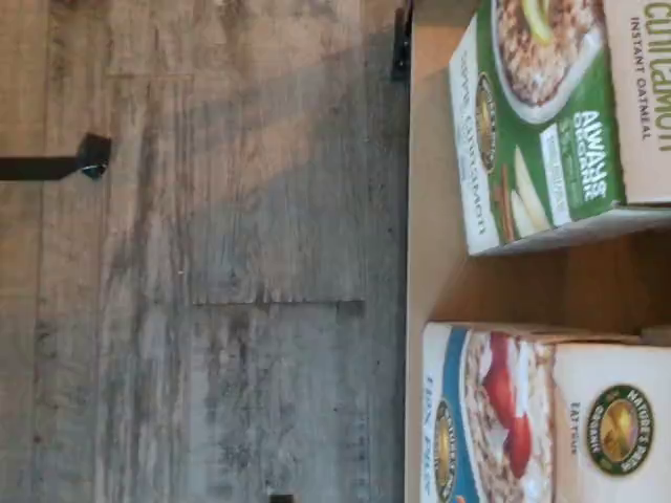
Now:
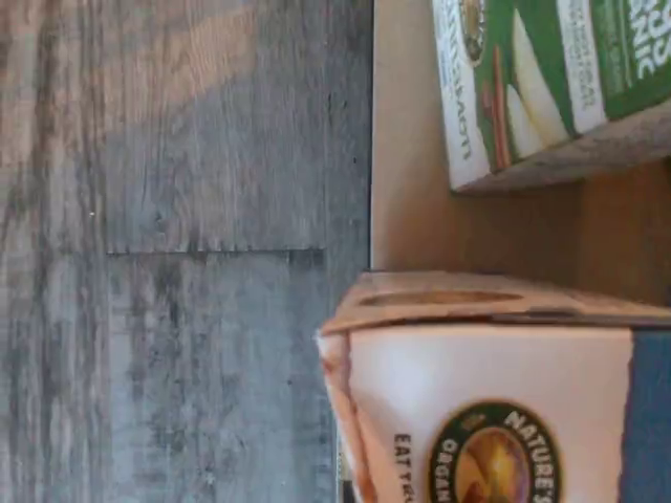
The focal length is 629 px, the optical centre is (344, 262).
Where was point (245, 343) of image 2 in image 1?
[300, 377]
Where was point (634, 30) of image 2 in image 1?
[583, 176]
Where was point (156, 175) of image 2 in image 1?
[232, 241]
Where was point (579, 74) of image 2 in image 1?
[555, 192]
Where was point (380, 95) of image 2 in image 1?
[414, 185]
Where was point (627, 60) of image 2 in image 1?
[580, 190]
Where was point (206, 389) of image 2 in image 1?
[267, 415]
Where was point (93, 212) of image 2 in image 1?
[182, 271]
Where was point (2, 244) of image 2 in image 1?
[107, 296]
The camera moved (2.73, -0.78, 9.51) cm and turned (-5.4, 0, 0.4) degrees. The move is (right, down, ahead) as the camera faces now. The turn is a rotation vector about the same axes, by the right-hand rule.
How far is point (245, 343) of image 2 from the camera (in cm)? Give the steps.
In image 1: (300, 377)
Lens distortion: small
With the camera's turn undone = (300, 377) rotated by (5.4, 0, -0.4) degrees = (301, 317)
Parallax in x = 301 - 245 = 56 px
Pixels from centre = 301 - 344 = -43 px
Depth = (focal length * move right - pixels from centre * move ahead) / parallax = (629 * 2.73 - (-43) * 9.51) / 56 = (1717.17 - (-408.93)) / 56 = 2126.1 / 56 = 38.0 cm
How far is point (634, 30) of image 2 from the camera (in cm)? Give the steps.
In image 1: (583, 176)
Lens distortion: small
With the camera's turn undone = (583, 176) rotated by (5.4, 0, -0.4) degrees = (586, 113)
Parallax in y = 113 - 30 = 83 px
Pixels from centre = 113 - 262 = -149 px
Depth = (focal length * move down - pixels from centre * move ahead) / parallax = (629 * (-0.78) - (-149) * 9.51) / 83 = (-490.62 - (-1416.99)) / 83 = 926.37 / 83 = 11.2 cm
